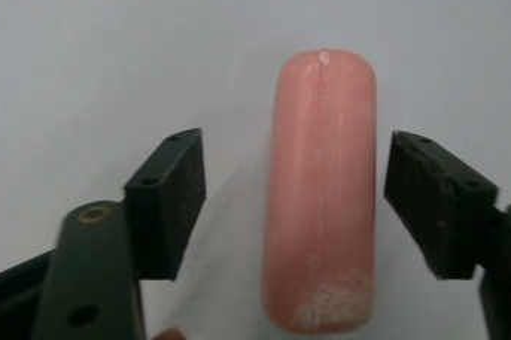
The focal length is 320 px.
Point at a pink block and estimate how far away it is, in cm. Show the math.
Pixel: (318, 261)
Edges: (268, 190), (374, 192)
Span in pixels = √((374 − 268)² + (192 − 190)²) = 106 px
Physical span ≈ 2.9 cm
Depth = focal length × physical span / span in pixels = 320 × 2.9 / 106 = 8.8 cm
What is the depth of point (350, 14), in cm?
15.2
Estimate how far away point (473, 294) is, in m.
0.13
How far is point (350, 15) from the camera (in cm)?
15.2
